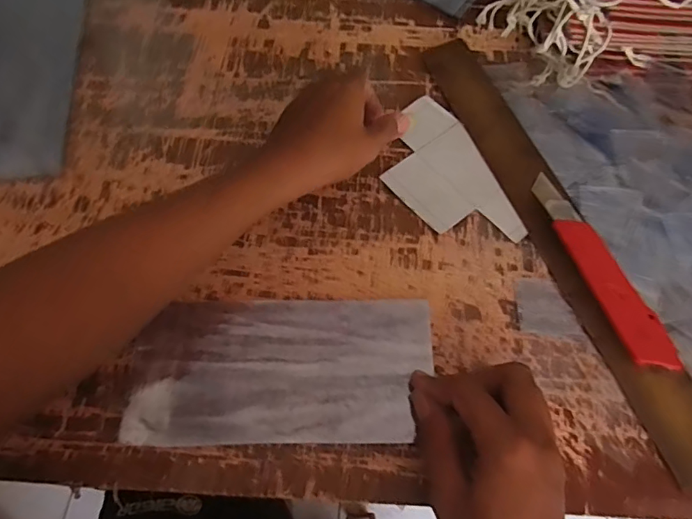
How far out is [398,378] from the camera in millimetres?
369

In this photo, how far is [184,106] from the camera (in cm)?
48.7

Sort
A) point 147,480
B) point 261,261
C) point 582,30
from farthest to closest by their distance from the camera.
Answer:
1. point 582,30
2. point 261,261
3. point 147,480

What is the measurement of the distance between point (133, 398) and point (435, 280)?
245 millimetres

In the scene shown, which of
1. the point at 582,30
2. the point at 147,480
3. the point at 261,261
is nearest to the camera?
the point at 147,480

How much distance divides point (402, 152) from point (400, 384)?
0.214m

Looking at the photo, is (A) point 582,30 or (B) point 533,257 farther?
(A) point 582,30

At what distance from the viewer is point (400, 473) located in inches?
13.46

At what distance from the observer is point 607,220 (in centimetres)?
41.8

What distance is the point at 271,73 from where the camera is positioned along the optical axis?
509mm

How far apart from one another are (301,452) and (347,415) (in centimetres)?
4.1

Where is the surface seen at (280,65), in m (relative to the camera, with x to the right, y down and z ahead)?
(-0.067, -0.201, 0.513)

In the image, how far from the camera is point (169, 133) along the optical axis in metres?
0.468

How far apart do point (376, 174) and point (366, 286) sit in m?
0.111

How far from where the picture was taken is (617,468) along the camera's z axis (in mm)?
338

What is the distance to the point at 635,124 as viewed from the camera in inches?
18.24

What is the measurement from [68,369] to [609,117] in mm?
495

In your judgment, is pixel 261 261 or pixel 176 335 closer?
pixel 176 335

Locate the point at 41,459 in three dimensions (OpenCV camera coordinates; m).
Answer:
(-0.208, 0.137, 0.342)

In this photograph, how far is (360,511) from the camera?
1.069m

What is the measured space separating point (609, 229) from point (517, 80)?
18.5 centimetres

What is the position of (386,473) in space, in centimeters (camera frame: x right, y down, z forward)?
(2.9, 14.9, 34.3)
